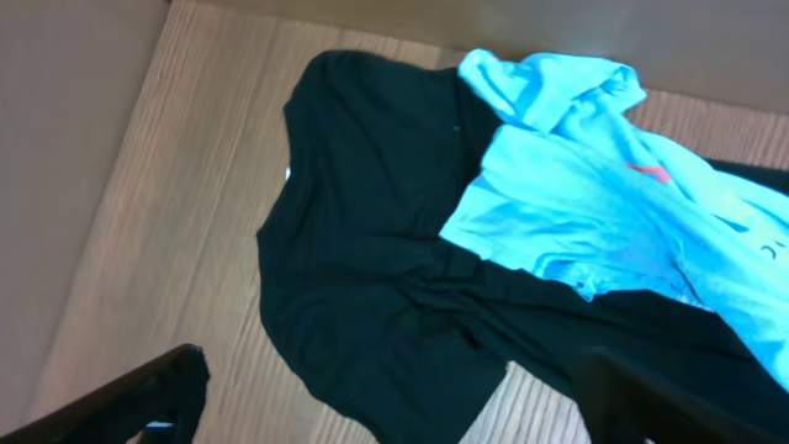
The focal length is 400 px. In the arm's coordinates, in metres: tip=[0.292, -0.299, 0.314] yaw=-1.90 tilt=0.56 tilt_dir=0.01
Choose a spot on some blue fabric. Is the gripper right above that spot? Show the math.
Blue fabric: at (598, 209)
Going straight down, the gripper lands at: (456, 285)
Error right in the picture ~ 0.128 m
Error up in the picture ~ 0.072 m
Picture right, in the arm's axes = (cos(yaw), sin(yaw)) = (cos(-1.90), sin(-1.90)) = (-0.323, -0.946)
Picture up, in the arm's axes = (-sin(yaw), cos(yaw)) = (0.946, -0.323)
Move = error right * picture right + error up * picture up = 0.128 * (-0.323, -0.946) + 0.072 * (0.946, -0.323) = (0.027, -0.144) m
Goal = tip + move = (0.292, -0.299) + (0.027, -0.144) = (0.319, -0.443) m
Distance to move = sqrt(0.027**2 + (-0.144)**2) = 0.147 m
Lined up (within 0.02 m)? 0.147 >= 0.02, so no
